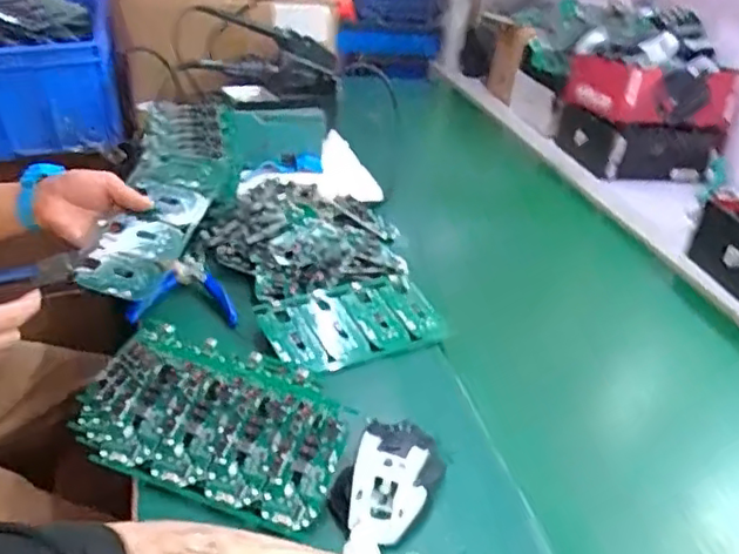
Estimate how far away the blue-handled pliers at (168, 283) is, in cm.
78.1
